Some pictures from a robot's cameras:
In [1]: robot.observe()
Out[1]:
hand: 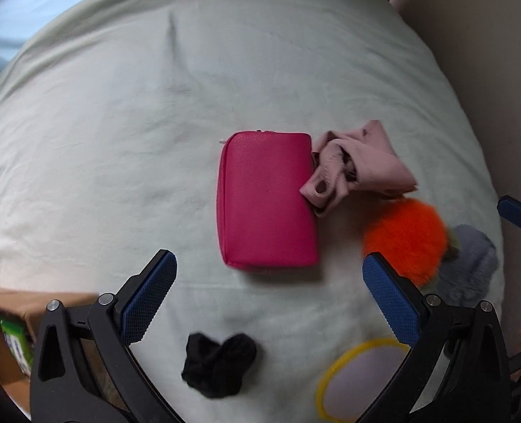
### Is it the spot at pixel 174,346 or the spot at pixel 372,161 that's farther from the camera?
It's the spot at pixel 372,161.

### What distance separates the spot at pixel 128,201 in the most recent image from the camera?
It's about 135 millimetres away.

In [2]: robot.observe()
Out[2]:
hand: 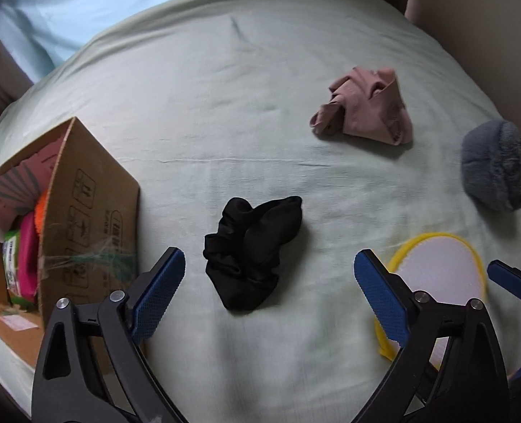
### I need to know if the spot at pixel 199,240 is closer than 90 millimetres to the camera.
No

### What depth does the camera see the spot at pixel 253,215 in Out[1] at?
I'd estimate 141 millimetres.

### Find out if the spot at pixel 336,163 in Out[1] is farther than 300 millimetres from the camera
No

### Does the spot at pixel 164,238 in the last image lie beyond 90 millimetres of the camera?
Yes

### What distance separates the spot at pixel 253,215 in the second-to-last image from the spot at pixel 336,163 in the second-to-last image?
Estimated: 66 millimetres.

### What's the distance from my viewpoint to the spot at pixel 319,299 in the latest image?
Depth: 158 millimetres.

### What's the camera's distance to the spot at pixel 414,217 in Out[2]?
About 177 millimetres.

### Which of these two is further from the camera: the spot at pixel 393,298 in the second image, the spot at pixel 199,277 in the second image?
It would be the spot at pixel 199,277 in the second image.

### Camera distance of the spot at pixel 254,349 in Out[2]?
Around 146 millimetres.

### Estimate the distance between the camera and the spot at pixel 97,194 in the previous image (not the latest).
134 millimetres or so.

